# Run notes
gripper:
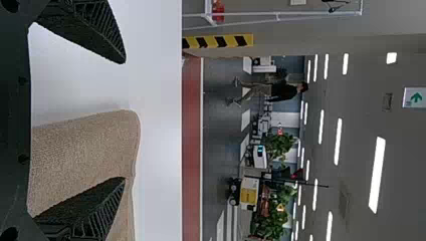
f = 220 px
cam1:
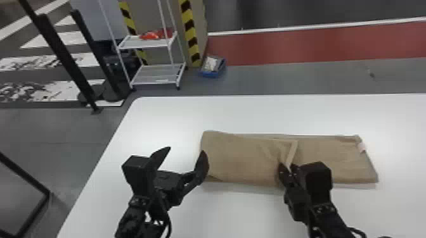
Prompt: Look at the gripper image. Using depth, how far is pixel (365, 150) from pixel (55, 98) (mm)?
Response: 4920 millimeters

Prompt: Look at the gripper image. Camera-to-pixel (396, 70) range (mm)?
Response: 3146 millimeters

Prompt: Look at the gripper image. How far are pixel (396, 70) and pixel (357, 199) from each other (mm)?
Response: 2569 millimeters

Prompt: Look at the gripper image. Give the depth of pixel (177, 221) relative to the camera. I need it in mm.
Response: 566 millimeters

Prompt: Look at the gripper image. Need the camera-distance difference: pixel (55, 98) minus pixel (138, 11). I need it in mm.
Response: -125 millimeters

